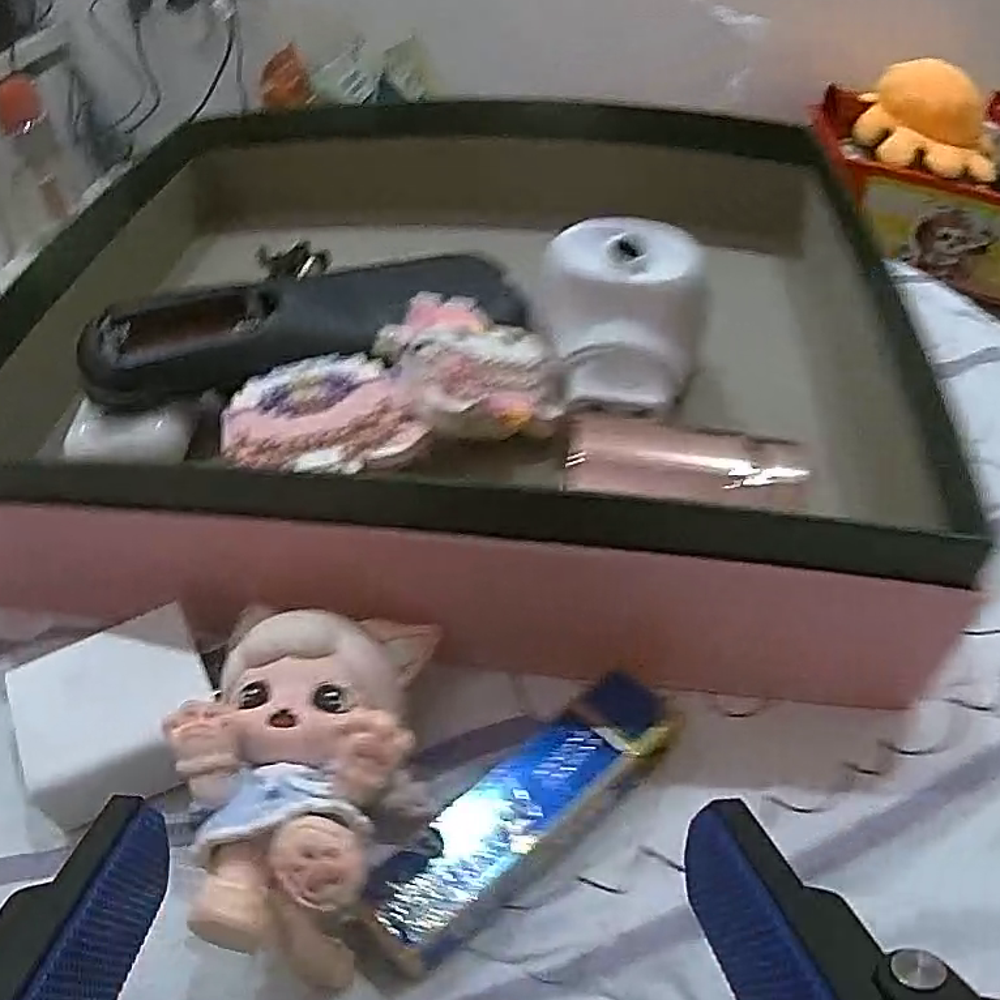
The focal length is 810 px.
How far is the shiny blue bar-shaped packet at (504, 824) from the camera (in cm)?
16.5
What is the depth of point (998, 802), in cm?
15.2
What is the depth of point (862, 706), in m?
0.17
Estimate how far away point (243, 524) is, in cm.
16.9
